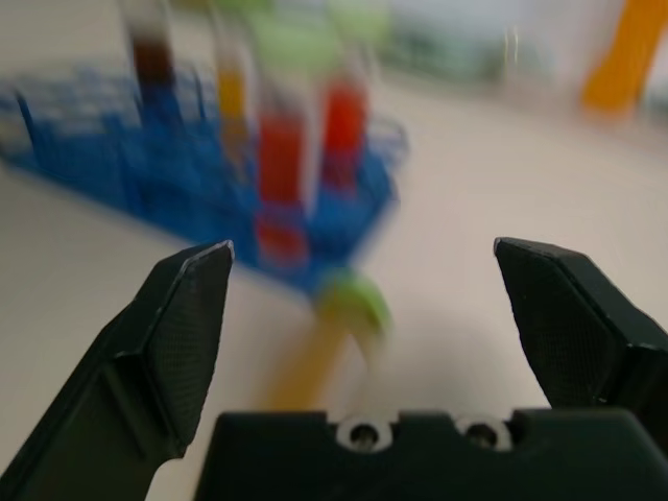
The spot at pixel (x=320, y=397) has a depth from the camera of 14.0 cm.
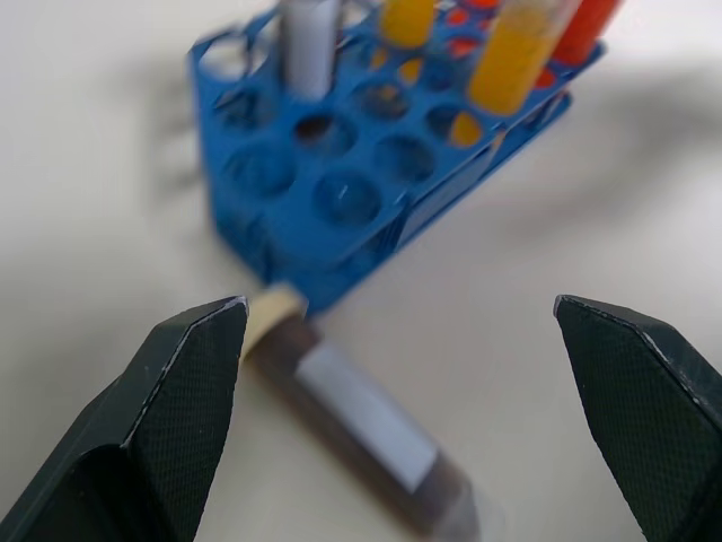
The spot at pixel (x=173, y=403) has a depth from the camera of 6.5 cm.
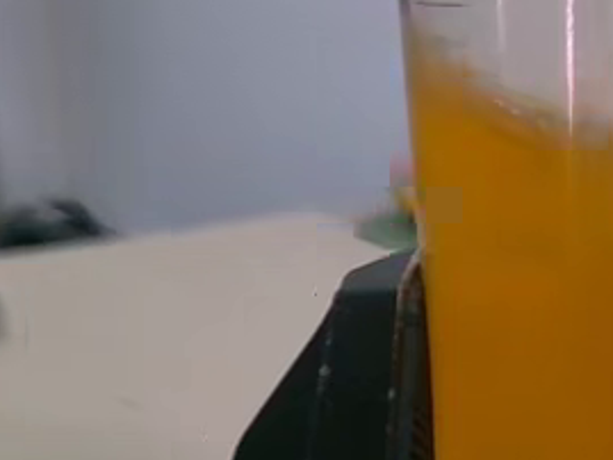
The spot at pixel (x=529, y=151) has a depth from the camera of 7.6 cm.
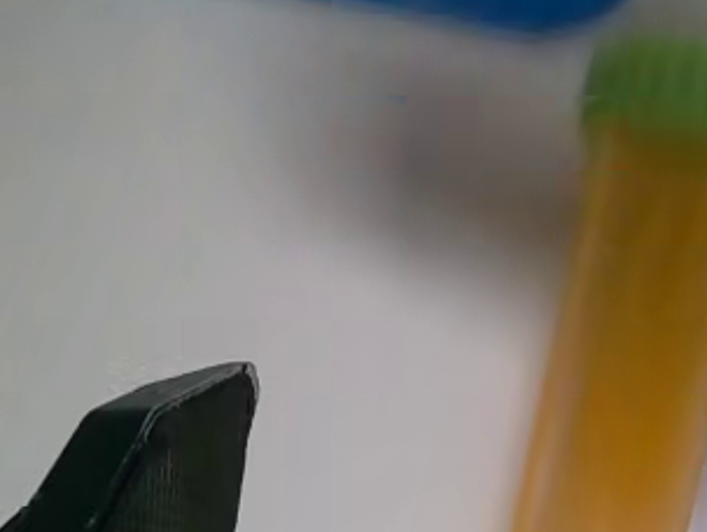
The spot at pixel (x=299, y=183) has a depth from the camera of 16.1 cm.
